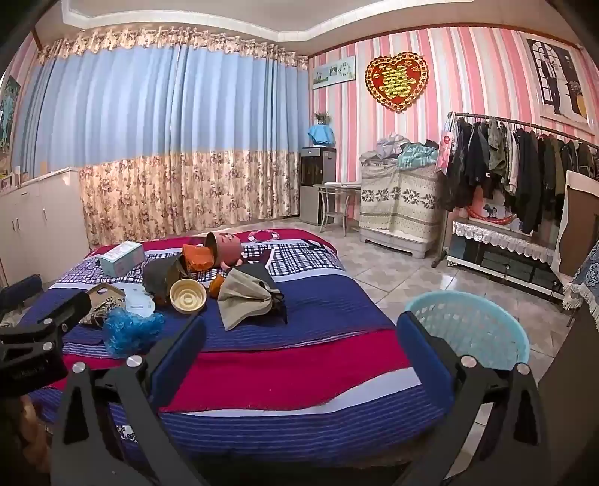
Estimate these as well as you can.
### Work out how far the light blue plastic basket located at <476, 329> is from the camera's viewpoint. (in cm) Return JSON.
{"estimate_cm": 35}

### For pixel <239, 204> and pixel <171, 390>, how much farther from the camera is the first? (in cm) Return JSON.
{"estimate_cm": 271}

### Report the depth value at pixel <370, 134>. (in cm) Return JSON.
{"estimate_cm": 244}

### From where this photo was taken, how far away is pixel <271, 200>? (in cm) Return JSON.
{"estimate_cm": 302}

